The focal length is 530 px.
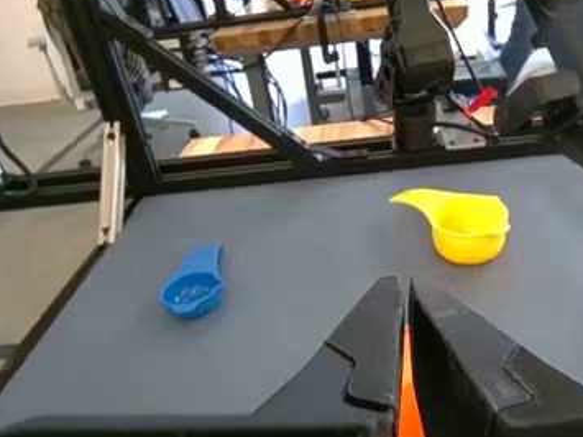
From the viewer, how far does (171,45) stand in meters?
2.12

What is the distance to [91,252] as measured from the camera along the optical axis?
641 millimetres

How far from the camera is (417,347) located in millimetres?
89

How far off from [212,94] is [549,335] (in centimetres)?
48.1

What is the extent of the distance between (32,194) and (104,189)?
17.7 cm

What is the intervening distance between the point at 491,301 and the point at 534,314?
0.04m

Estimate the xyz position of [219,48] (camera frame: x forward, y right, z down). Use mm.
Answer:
(2024, -261, -632)

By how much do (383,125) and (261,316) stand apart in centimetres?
41.8

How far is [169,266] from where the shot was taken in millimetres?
577

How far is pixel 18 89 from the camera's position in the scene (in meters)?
4.26

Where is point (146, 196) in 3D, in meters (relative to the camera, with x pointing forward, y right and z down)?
(0.745, -0.191, -0.030)

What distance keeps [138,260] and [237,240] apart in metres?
0.11

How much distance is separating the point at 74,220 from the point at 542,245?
627mm

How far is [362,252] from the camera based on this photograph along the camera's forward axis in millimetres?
529

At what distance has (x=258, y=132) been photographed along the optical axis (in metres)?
0.69

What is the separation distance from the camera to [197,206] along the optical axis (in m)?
0.69

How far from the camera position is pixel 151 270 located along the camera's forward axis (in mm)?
581

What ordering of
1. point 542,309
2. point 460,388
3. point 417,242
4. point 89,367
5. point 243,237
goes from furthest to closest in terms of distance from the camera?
point 243,237 → point 417,242 → point 89,367 → point 542,309 → point 460,388

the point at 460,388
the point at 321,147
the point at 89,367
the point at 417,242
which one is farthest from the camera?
the point at 321,147

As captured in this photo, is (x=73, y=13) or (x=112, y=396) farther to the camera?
(x=73, y=13)

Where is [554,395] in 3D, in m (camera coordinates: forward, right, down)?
(0.058, 0.030, 0.020)

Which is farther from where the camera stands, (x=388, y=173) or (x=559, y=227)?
(x=388, y=173)

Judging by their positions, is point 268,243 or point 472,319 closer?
point 472,319
